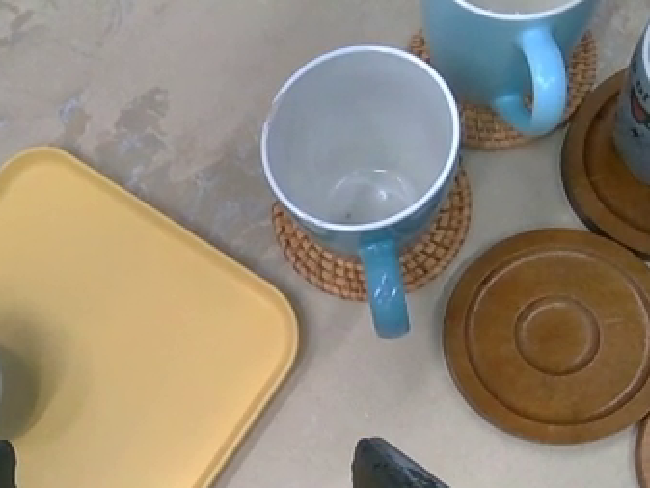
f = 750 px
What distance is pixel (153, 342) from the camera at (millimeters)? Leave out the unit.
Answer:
415
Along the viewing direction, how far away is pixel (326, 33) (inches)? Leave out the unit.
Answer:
18.3
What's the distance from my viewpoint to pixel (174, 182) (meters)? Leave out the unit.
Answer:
0.447
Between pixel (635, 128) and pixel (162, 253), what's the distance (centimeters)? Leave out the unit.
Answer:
24.8
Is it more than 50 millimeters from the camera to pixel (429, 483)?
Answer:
Yep.
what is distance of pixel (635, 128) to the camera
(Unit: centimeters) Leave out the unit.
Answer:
36.8
